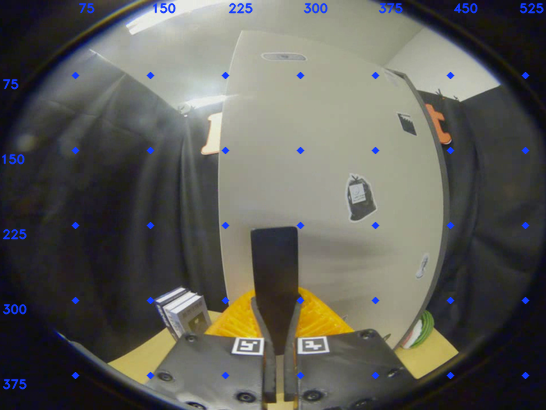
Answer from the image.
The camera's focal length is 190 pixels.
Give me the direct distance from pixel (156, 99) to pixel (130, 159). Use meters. 0.422
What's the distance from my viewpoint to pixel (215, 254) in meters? 0.796
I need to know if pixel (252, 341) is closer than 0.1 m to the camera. yes
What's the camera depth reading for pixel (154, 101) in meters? 0.674
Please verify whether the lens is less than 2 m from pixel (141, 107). yes
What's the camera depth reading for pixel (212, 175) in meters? 0.836
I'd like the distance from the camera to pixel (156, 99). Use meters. 0.689
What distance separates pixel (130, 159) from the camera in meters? 0.610
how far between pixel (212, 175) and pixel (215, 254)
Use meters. 0.422
